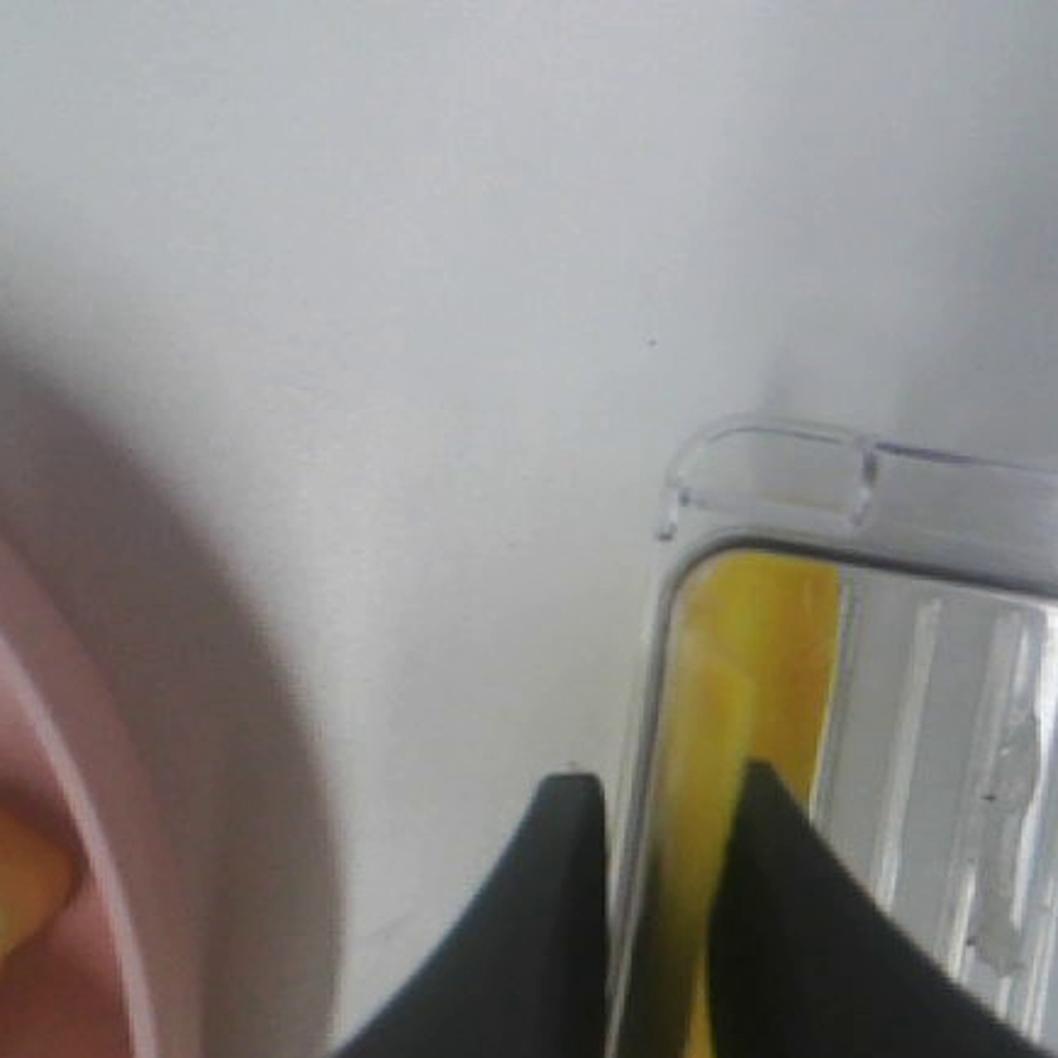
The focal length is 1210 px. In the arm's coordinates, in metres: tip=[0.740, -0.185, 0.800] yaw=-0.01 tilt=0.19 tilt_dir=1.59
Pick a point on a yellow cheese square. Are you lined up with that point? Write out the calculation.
Yellow cheese square: pixel (766, 644)
Where the gripper would land: (631, 683)
Gap right in the image ≈ 0.020 m
Gap up in the image ≈ 0.007 m
Image right, in the arm's axes = (cos(yaw), sin(yaw)) = (cos(-0.01), sin(-0.01)) = (1.000, -0.010)
Image up, in the arm's axes = (-sin(yaw), cos(yaw)) = (0.010, 1.000)
Move = gap right × image right + gap up × image up = 0.020 × (1.000, -0.010) + 0.007 × (0.010, 1.000) = (0.020, 0.007) m
New position = tip + move = (0.740, -0.185) + (0.020, 0.007) = (0.760, -0.178) m
Length of the move = √(0.020² + 0.007²) = 0.021 m
Lined up (within 0.02 m)? 0.021 ≥ 0.02, so no
